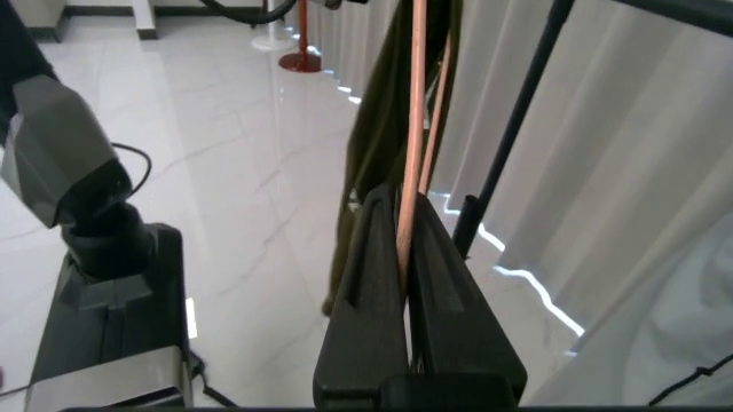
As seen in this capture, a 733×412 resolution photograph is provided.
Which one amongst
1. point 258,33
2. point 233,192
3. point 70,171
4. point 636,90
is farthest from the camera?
point 258,33

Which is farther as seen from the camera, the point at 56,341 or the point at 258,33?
the point at 258,33

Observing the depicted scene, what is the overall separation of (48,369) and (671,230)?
1.325m

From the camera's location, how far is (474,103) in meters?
1.573

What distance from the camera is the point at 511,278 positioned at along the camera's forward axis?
61.08 inches

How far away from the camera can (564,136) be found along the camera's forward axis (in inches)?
46.62

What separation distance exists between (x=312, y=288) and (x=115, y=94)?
6.593 feet

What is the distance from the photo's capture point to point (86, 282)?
18.12 inches

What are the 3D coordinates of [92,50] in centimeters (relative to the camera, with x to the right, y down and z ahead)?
(-213.5, -120.0, 285.5)

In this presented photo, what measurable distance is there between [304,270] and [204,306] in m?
0.373

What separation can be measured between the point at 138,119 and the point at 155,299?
2100 mm

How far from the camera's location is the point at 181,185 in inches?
68.76

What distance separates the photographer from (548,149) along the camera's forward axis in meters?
1.290

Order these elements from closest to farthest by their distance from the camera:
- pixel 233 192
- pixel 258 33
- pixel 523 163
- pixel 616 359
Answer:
pixel 616 359
pixel 523 163
pixel 233 192
pixel 258 33

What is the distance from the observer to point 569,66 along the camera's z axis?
1150mm

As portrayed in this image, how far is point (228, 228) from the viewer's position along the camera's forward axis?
1.569 metres

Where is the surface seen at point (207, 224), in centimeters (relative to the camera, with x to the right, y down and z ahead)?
(-66.9, 8.6, 156.9)

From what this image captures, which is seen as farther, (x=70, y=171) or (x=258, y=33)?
(x=258, y=33)

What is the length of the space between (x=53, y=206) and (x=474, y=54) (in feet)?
4.879

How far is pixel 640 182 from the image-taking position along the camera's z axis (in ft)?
3.486

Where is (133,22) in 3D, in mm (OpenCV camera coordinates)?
(-2176, -1709, 3432)

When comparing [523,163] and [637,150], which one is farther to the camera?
[523,163]

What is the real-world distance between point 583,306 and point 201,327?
1335mm
